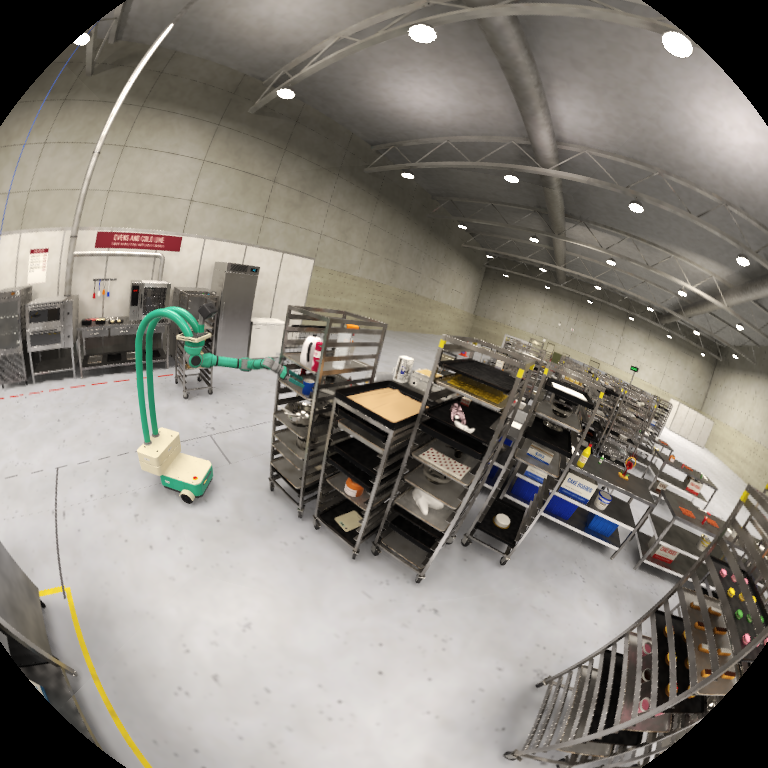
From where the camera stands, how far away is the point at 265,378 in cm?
486.0

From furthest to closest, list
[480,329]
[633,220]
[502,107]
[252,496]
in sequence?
[480,329] > [633,220] > [502,107] > [252,496]

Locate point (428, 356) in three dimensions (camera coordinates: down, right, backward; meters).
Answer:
(-1.107, 1.791, -11.085)

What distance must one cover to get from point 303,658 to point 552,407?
2.47 metres

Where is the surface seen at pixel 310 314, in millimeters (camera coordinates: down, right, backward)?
(-451, -477, -1729)

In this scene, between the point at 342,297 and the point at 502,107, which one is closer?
the point at 502,107

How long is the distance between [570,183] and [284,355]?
41.876 feet

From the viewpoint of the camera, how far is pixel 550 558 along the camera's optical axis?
2.12 metres

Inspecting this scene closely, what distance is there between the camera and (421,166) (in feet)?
27.82

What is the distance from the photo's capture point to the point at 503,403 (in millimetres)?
1482

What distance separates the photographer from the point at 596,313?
19.64 m

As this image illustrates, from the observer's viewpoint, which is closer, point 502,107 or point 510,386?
point 510,386

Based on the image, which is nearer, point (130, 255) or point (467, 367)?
point (467, 367)

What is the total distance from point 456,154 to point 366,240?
591.9cm

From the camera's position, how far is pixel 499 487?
6.663 ft

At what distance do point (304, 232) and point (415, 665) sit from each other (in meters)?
11.76

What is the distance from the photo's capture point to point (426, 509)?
67.57 inches

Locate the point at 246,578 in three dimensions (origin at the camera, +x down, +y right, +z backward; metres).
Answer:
(1.342, -0.949, -1.431)

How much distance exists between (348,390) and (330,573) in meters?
1.37

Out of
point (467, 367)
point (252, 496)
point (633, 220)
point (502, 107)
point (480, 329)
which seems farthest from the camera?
point (480, 329)

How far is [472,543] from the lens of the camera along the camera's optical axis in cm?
227.9

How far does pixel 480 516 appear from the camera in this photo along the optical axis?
7.177 ft

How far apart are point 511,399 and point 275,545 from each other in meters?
1.95
